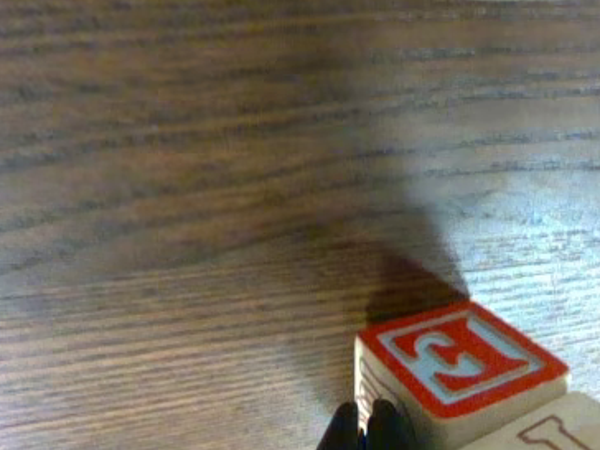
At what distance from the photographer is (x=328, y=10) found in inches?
3.41

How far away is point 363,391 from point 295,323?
0.020 metres

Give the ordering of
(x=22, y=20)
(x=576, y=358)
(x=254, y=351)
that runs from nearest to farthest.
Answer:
(x=22, y=20) → (x=254, y=351) → (x=576, y=358)

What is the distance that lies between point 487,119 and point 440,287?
0.036 metres

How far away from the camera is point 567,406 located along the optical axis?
85mm

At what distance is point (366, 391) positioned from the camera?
107 millimetres

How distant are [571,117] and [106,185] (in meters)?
0.088

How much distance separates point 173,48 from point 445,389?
0.070m

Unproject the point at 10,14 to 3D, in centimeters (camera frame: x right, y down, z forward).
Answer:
(-3.9, -2.9, 7.9)

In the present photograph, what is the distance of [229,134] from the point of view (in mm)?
91

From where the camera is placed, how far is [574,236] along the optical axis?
11.4 centimetres

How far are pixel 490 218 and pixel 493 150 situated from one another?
1.4 centimetres

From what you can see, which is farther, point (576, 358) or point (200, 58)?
point (576, 358)

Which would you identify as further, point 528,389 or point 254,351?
point 254,351

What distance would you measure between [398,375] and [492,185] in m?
0.043

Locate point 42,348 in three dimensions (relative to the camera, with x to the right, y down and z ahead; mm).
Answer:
(-44, 21, 97)

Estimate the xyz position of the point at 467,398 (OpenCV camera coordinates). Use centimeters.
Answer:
(2.8, 2.9, 8.5)

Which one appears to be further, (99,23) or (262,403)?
(262,403)

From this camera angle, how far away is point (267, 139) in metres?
0.092

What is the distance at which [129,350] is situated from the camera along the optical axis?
3.97 inches

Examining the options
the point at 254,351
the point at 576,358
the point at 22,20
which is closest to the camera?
the point at 22,20

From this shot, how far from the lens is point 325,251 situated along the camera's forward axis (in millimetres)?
102

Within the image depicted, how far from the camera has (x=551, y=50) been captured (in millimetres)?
97
